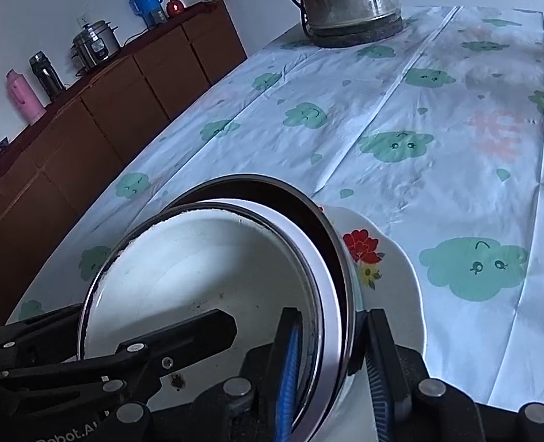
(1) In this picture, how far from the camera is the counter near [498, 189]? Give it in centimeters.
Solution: About 21.8 cm.
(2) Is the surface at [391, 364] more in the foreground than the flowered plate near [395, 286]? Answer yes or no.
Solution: yes
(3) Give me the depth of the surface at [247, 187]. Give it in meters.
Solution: Around 0.147 m.
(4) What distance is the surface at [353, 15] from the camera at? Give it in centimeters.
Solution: Close to 47.1 cm.
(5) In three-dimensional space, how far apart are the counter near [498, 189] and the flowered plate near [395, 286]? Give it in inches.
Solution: 5.2 in
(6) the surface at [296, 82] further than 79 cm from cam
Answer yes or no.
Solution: no
